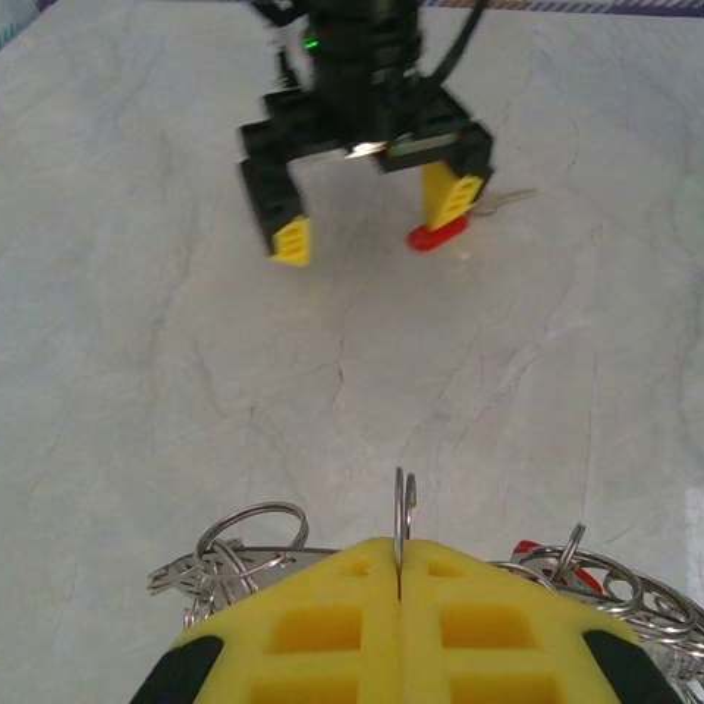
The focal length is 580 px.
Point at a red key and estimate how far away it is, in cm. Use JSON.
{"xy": [437, 235], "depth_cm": 39.1}
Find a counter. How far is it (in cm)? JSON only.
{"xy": [112, 367], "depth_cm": 35.4}
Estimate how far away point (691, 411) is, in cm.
30.9
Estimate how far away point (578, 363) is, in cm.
33.1
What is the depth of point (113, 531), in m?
0.29
